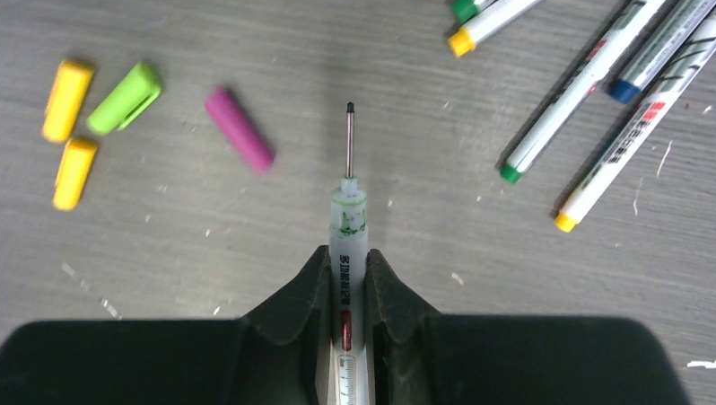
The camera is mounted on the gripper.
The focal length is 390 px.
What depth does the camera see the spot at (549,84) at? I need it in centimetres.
17.1 centimetres
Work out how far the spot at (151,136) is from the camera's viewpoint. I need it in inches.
7.7 inches
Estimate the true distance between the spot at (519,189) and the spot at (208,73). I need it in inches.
6.3 inches
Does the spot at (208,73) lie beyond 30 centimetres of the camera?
no
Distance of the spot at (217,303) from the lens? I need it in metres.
0.242 metres
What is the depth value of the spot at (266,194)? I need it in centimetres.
20.5 centimetres
